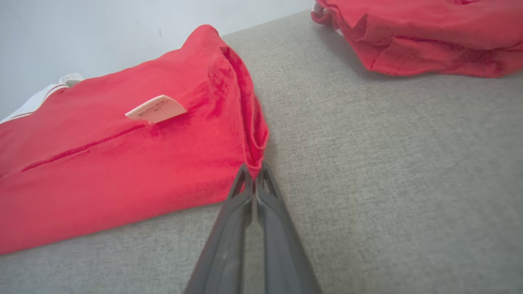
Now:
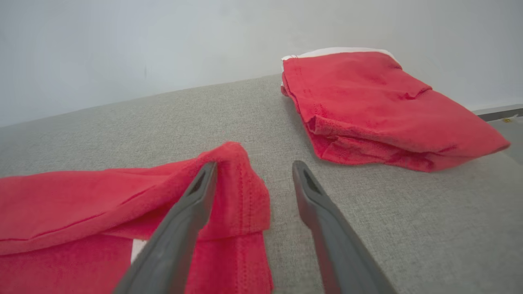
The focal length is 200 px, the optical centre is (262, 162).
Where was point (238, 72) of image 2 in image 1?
[255, 21]
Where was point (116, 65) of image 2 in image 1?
[131, 29]
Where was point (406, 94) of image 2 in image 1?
[461, 1]
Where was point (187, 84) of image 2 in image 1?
hidden
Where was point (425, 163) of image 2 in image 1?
[493, 66]
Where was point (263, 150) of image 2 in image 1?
[300, 76]
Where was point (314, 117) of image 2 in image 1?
[364, 16]
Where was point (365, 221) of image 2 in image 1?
[429, 128]
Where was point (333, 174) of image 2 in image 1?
[385, 89]
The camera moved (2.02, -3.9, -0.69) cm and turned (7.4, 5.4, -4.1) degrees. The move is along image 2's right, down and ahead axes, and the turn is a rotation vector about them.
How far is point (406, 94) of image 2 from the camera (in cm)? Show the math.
Match in image 1: (461, 1)
Lens distortion: too large to triangulate
Depth by eye ≈ 20.3 cm
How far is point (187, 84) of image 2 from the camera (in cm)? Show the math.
Match in image 1: hidden, so can't triangulate
Depth by eye ≈ 48.9 cm
